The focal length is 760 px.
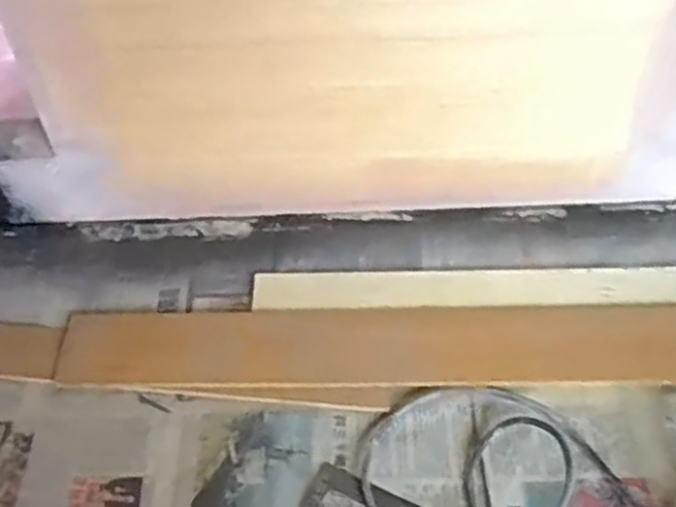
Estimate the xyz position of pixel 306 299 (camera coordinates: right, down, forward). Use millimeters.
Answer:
(-32, 46, 759)

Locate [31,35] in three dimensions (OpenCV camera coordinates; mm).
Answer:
(-270, -192, 663)

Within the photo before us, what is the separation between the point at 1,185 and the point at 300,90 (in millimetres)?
336

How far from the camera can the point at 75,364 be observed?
0.717 metres

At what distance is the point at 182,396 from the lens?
0.700m

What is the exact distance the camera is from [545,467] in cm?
64.4

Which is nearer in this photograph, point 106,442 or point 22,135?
point 106,442

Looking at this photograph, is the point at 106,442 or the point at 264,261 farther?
the point at 264,261

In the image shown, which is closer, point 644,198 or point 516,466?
point 516,466

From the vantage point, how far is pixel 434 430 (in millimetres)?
663

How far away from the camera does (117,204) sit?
82.3 centimetres

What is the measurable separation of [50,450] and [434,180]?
0.468m

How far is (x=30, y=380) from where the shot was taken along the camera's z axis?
70.5cm

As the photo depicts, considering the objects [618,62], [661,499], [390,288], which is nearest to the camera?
[661,499]

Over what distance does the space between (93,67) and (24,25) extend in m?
0.066

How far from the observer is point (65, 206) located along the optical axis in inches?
32.29

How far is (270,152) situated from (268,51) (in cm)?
12.5

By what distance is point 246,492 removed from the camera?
2.079ft

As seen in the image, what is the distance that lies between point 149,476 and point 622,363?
437mm

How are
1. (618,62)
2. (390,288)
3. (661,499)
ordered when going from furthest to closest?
1. (390,288)
2. (618,62)
3. (661,499)

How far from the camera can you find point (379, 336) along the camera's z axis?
739 millimetres

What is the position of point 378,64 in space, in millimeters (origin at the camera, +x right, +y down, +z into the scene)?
(37, -176, 720)

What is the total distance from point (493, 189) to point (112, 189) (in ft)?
1.336
